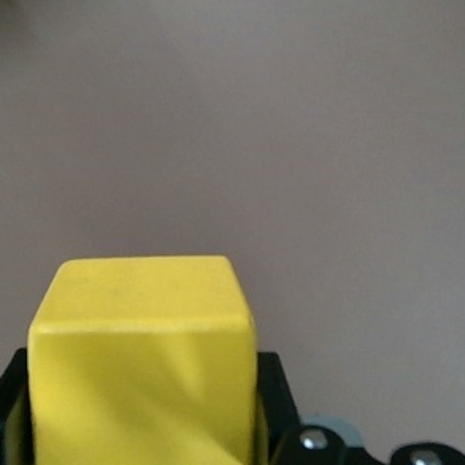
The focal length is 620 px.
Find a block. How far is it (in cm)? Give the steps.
Position in the image: (143, 405)
Opposite edges: (31, 397), (256, 386)
Size in pixels = √((256 - 31)² + (397 - 386)²) = 225 px
Actual size ≈ 4.9 cm
Distance from the camera = focal length · actual size / size in pixels = 620 · 4.9 / 225 = 13.5 cm
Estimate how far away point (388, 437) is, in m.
0.571
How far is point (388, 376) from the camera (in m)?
0.563
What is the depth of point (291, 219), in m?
0.549
